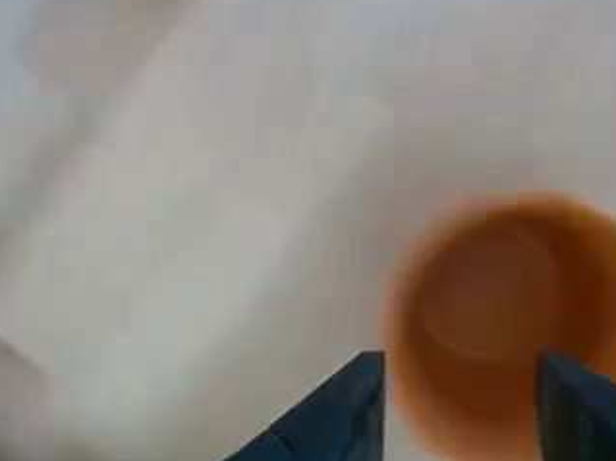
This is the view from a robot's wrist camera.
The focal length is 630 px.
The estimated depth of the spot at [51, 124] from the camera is 0.28 m.
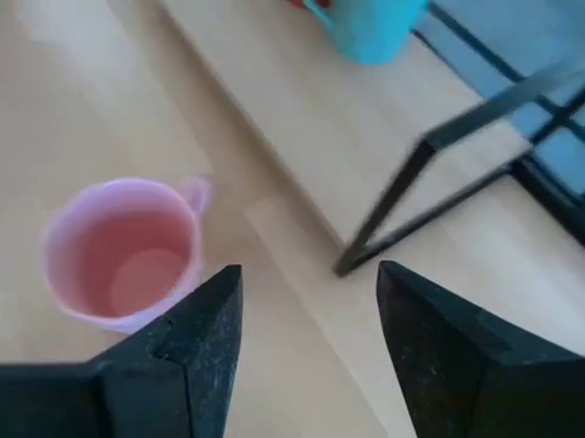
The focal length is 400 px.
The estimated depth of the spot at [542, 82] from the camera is 0.19 m.
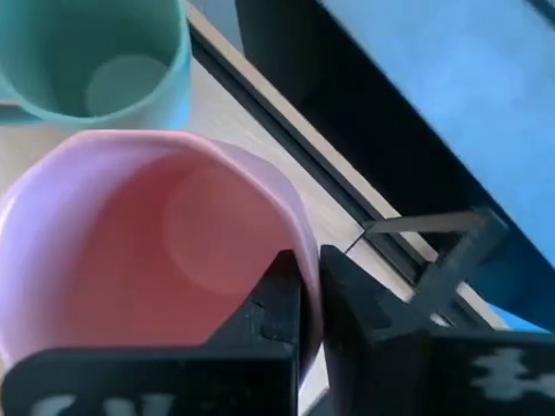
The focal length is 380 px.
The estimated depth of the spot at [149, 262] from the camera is 0.14 m.
